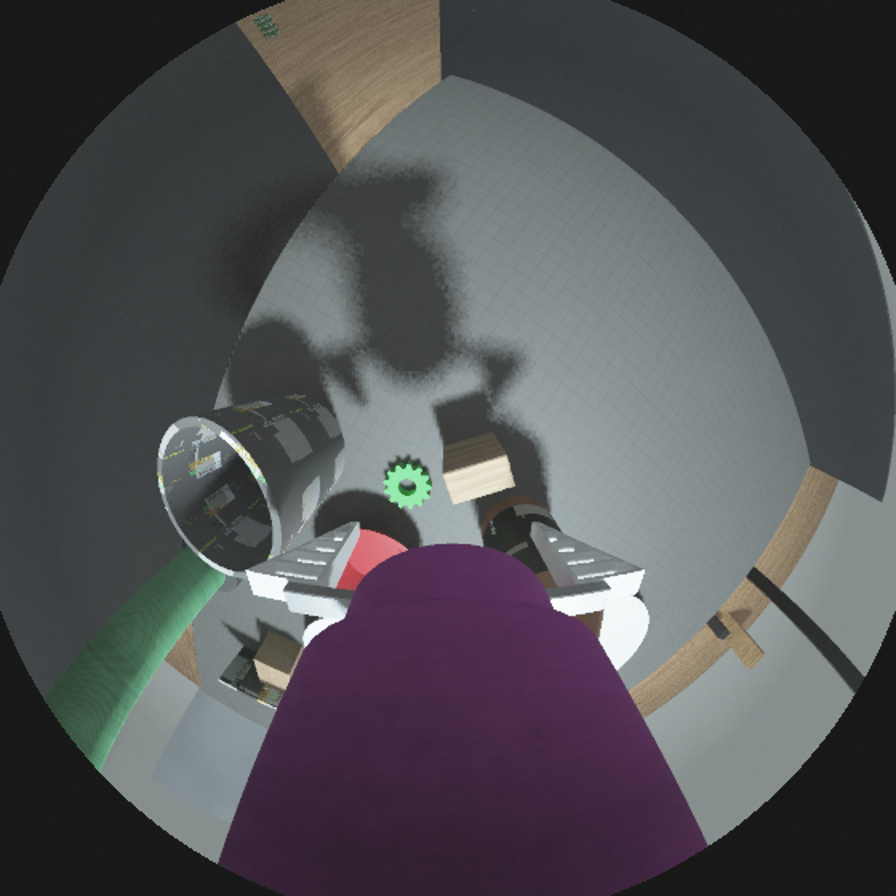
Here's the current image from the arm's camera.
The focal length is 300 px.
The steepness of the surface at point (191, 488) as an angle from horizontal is 89 degrees.
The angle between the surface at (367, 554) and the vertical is 90 degrees.
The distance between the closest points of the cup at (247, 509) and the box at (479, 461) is 3 in.
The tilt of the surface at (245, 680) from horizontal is 77 degrees.
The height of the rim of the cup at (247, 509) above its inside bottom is 4 in.
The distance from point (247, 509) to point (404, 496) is 5 in.
